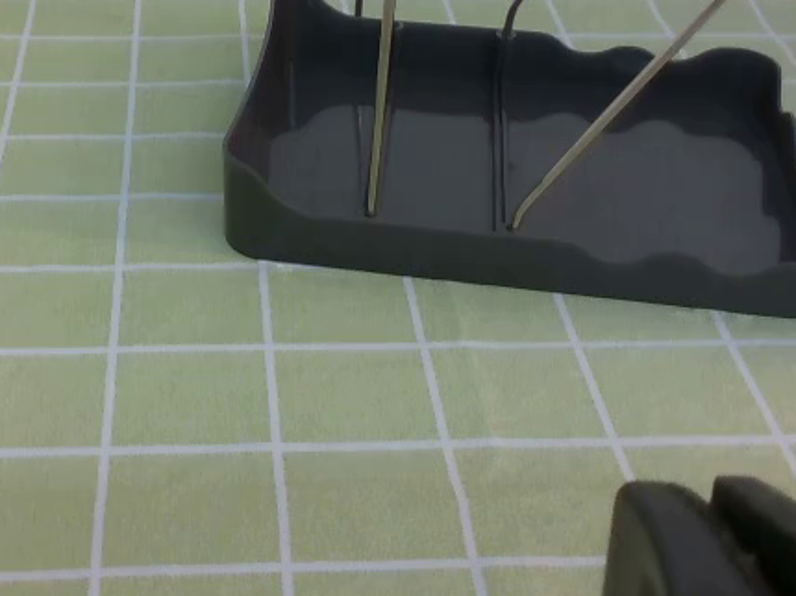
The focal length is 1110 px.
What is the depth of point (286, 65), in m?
0.482
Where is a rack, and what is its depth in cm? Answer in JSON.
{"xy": [547, 221], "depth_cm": 41.3}
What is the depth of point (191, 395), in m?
0.344
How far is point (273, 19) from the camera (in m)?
0.461
